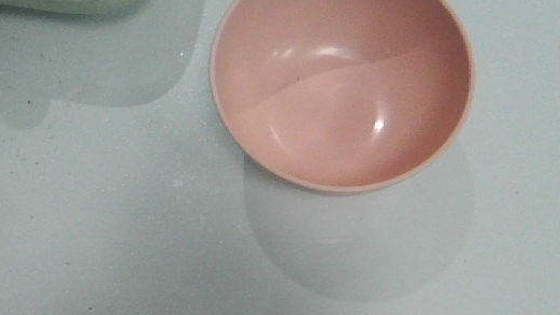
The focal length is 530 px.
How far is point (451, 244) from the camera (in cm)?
31.0
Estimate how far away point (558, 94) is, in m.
0.333
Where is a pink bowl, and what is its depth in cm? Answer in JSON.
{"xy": [343, 70], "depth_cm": 31.4}
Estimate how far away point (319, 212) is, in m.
0.315
